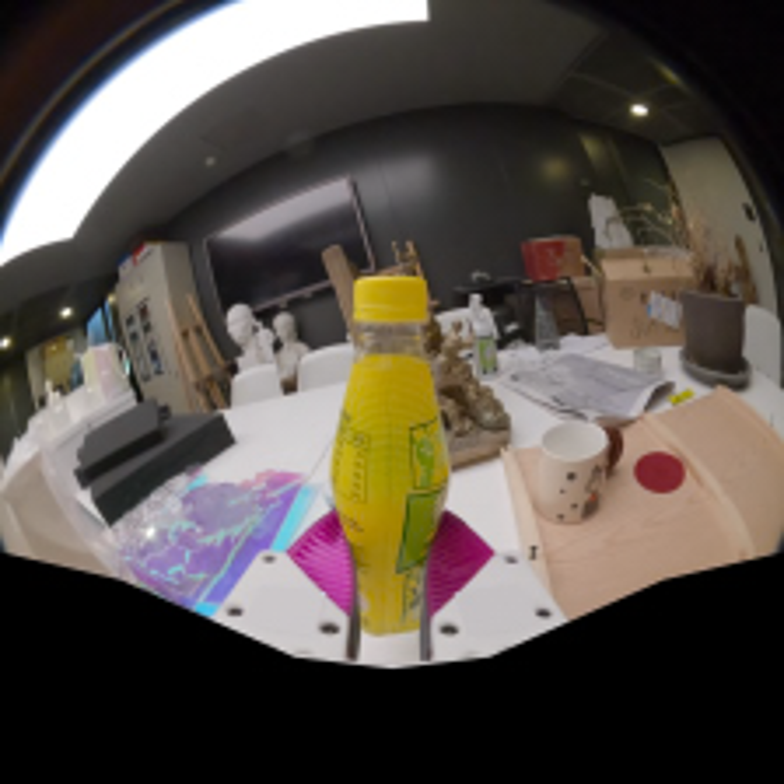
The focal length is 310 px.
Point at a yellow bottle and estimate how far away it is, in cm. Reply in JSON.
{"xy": [390, 460], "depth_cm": 10.0}
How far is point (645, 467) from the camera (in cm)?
30.7
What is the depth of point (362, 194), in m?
2.145
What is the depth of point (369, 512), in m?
0.104
